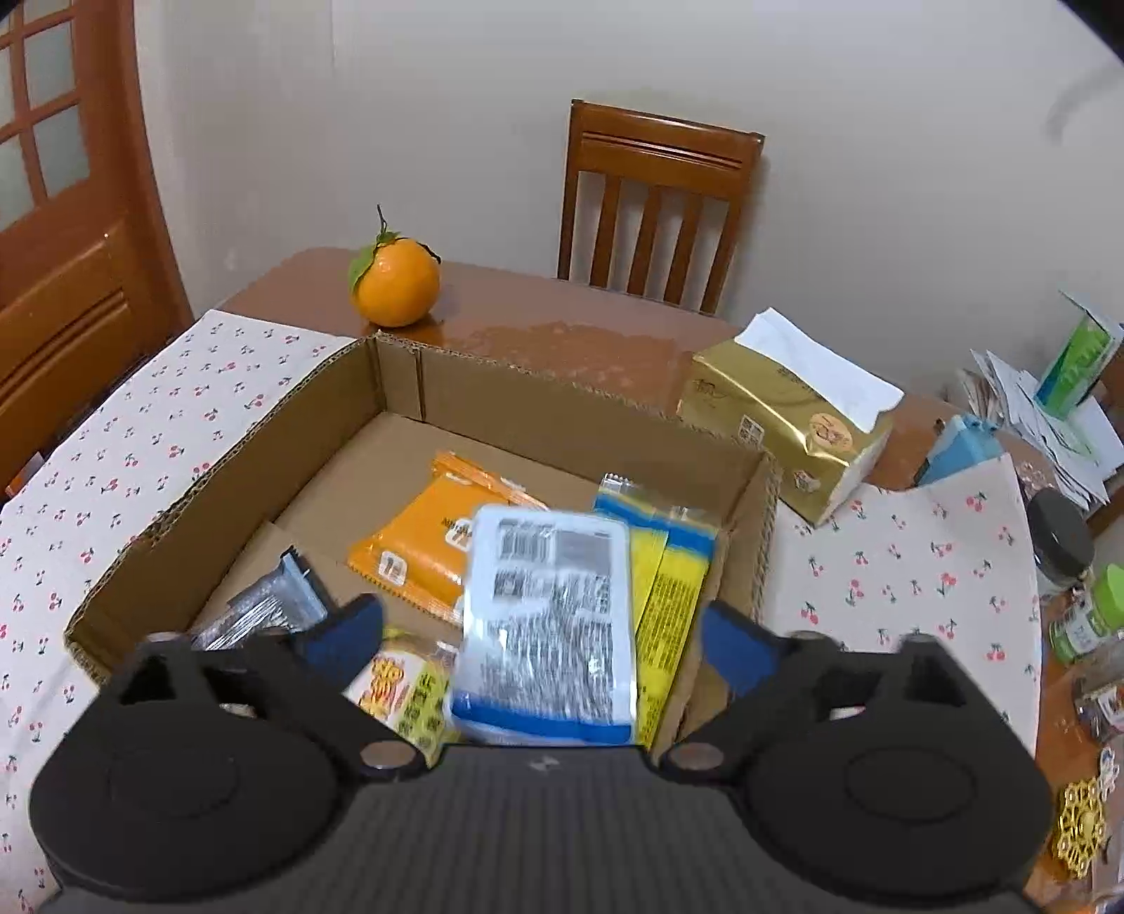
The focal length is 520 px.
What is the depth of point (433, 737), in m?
0.184
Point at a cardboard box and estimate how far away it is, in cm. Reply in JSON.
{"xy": [349, 446], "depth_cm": 31.7}
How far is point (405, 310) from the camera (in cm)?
42.2
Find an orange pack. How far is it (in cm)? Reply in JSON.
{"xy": [419, 557], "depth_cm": 23.7}
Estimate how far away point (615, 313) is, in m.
0.482
